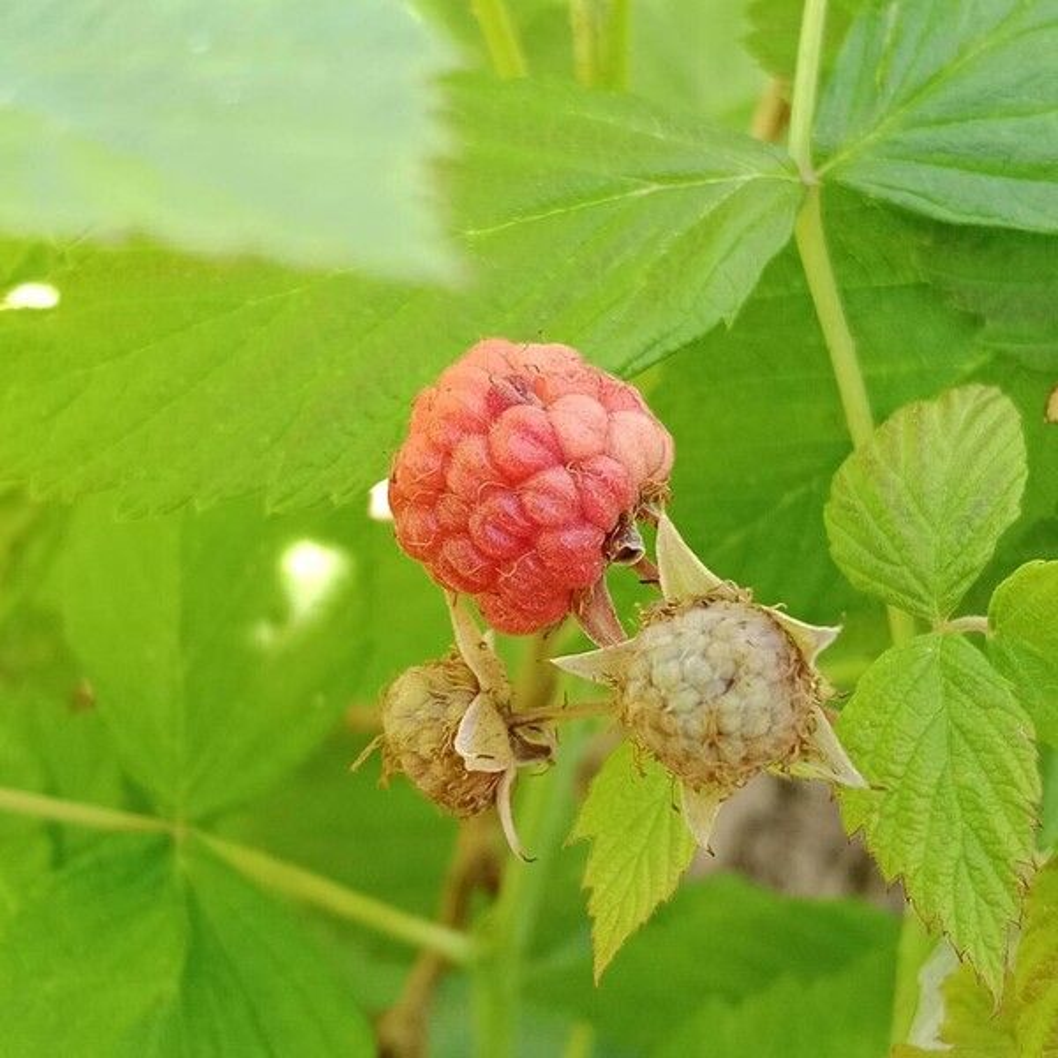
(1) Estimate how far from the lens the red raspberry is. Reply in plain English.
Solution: As far as I can tell, the red raspberry is 161 mm from the camera.
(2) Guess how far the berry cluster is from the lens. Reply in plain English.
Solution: The z-distance from the camera to the berry cluster is 160 mm.
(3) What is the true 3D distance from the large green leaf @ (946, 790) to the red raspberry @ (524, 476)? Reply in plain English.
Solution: The estimated distance from the red raspberry @ (524, 476) to the large green leaf @ (946, 790) is 33 mm.
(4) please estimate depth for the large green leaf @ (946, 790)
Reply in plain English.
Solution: The large green leaf @ (946, 790) is at a depth of 163 mm.
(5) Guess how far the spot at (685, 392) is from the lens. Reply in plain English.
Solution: Seen from the camera, the spot at (685, 392) lies at a depth of 209 mm.
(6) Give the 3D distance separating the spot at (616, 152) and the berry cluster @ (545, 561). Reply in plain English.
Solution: The vector from the spot at (616, 152) to the berry cluster @ (545, 561) has a length of 44 mm.
